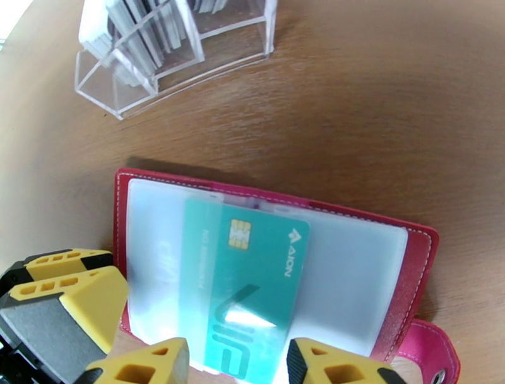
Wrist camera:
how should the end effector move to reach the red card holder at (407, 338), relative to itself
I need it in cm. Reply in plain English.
The end effector reaches the red card holder with its fingertips after moving 7.1 cm right, 1.2 cm down and 0.1 cm back.
